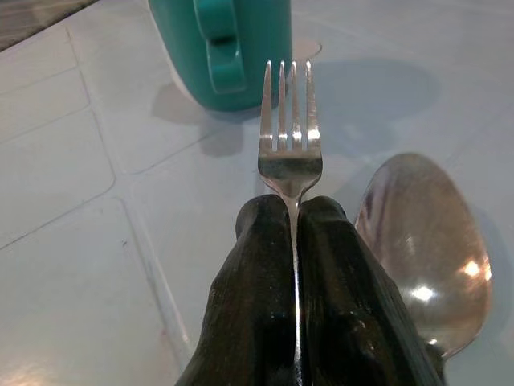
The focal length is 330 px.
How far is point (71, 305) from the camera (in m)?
0.117
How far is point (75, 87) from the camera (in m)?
0.259
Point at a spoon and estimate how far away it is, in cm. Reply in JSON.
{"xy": [422, 242], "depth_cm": 9.6}
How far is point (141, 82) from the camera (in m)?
0.246
